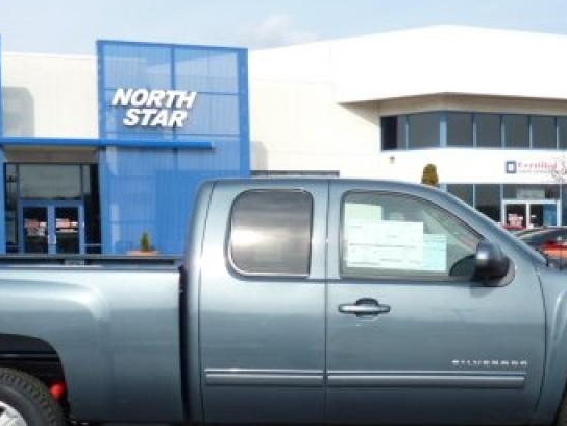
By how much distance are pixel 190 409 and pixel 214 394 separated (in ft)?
0.62

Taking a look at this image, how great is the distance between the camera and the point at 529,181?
34.0 m

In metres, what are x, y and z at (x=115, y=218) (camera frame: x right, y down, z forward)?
(-5.29, 0.19, 26.71)

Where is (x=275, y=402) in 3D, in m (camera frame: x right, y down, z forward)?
(-0.04, 1.05, 4.63)

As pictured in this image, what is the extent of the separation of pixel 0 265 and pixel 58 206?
2386cm

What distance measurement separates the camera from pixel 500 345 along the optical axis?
4579 millimetres

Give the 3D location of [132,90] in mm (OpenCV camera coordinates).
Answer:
(-4754, -3845, 27114)

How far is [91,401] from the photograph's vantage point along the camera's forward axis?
4.61 metres

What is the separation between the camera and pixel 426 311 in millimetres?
4584

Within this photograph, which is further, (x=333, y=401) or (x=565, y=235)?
(x=565, y=235)

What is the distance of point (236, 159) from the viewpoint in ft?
92.5

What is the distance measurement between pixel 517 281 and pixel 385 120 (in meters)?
29.7

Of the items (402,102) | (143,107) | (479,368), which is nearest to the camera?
(479,368)

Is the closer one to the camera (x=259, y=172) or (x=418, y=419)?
(x=418, y=419)

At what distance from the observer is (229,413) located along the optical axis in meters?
4.68

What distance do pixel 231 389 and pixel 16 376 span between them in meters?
1.23

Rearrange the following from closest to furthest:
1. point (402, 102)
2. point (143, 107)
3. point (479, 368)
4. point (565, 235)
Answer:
point (479, 368) < point (565, 235) < point (143, 107) < point (402, 102)

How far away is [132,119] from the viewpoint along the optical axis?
27.1 metres

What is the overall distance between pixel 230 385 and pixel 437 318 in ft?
3.90

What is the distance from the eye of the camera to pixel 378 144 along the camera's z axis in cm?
3351

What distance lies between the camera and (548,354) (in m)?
4.61

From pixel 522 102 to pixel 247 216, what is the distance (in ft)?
103

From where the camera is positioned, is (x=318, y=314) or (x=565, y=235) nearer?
(x=318, y=314)
